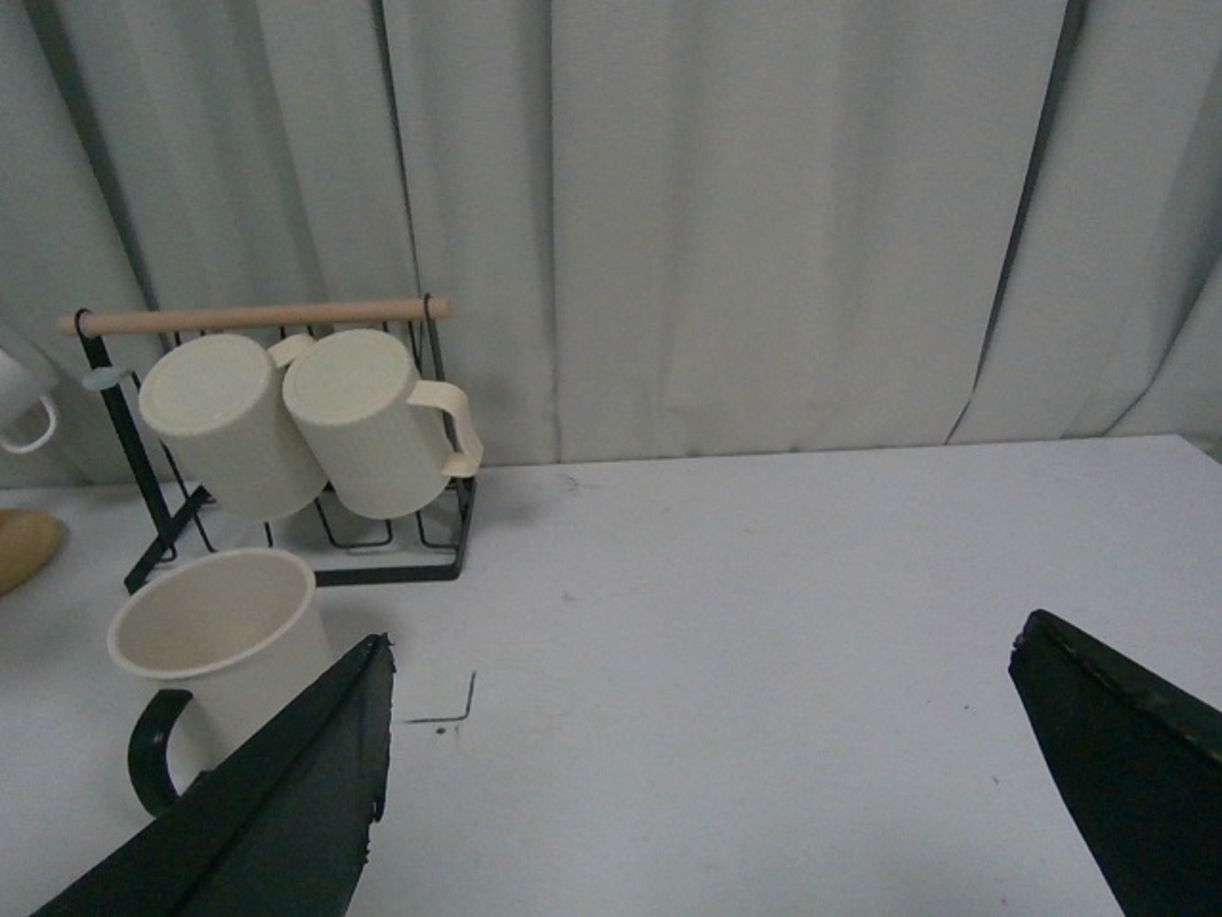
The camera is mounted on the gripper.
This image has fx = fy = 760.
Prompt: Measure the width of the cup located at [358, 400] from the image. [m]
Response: ~0.086 m.

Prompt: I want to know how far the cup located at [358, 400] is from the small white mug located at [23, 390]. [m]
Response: ~0.272 m.

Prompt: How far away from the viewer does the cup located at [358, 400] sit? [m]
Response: ~0.424 m.

